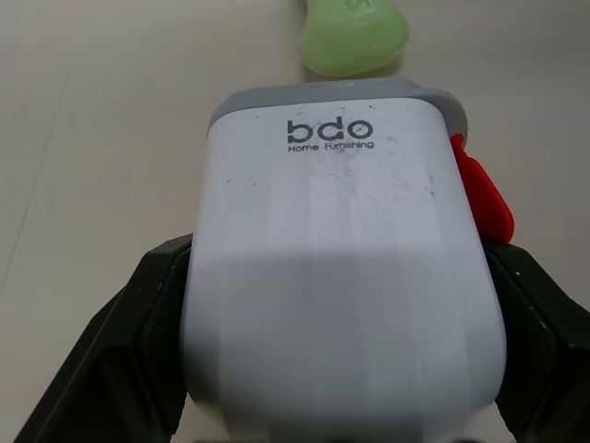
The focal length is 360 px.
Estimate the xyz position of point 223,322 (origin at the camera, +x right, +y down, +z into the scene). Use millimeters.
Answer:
(-13, 18, 64)

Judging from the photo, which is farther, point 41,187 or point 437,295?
point 41,187

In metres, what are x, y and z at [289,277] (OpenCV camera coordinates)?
(-0.001, 0.010, 0.065)

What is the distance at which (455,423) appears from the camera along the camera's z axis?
6.1cm

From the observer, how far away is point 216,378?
63 millimetres

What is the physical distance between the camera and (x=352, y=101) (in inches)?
3.32

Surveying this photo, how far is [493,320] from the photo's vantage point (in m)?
0.06

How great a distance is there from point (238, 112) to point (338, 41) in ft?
0.34

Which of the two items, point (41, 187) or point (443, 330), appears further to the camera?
point (41, 187)

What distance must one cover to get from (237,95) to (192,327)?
59 millimetres

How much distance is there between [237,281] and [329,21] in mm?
147

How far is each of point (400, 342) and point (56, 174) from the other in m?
0.22

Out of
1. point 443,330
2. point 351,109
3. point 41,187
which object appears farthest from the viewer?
point 41,187

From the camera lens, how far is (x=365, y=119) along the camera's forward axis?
0.08 m

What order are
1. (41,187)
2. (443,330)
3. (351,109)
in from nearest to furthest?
(443,330) → (351,109) → (41,187)

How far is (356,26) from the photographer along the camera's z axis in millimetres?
163

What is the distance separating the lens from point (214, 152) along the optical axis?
0.09m

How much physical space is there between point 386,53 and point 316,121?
106 mm

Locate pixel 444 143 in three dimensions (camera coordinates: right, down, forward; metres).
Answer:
(0.034, -0.018, 0.082)

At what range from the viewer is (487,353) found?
62 millimetres

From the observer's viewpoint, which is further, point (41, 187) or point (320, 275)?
point (41, 187)

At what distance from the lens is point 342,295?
2.50 inches

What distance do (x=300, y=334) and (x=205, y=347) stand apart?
0.02 metres
